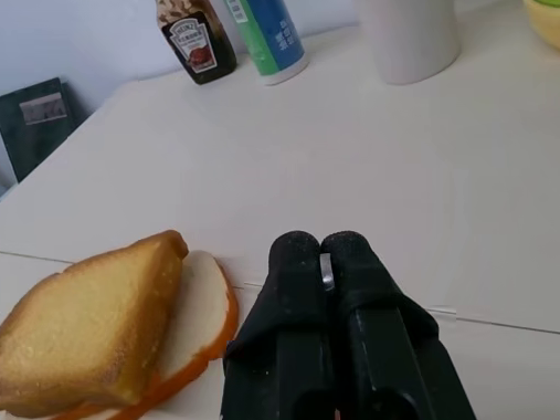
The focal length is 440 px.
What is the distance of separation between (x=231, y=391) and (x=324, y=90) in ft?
1.35

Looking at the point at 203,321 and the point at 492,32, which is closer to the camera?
the point at 203,321

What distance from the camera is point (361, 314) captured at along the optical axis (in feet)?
0.22

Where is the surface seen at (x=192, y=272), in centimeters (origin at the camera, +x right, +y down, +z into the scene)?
(-6.0, 4.3, 30.1)

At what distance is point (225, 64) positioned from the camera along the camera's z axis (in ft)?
1.93

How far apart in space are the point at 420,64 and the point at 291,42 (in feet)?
0.53

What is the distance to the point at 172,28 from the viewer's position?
1.832 feet

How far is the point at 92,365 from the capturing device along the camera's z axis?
0.23 metres

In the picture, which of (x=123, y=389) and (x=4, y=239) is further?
(x=4, y=239)

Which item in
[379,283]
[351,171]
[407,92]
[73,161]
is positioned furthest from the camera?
[73,161]

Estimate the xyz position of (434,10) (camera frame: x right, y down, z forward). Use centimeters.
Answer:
(12.3, -15.8, 34.9)

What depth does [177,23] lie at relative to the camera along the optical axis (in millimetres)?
554

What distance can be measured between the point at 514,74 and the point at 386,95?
0.10 metres

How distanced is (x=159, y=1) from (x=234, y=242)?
14.62 inches

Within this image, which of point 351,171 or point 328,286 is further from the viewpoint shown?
point 351,171

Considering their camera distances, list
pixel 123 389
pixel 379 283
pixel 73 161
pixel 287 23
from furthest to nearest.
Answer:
pixel 73 161 → pixel 287 23 → pixel 123 389 → pixel 379 283

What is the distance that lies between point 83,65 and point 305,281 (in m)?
0.88

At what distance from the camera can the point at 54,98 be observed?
898 millimetres

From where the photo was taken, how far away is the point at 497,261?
22.6 cm

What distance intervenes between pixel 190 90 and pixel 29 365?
449 mm

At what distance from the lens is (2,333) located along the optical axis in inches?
11.53

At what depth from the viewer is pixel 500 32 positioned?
382 millimetres

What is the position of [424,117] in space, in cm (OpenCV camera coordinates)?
(11.2, -7.1, 34.0)
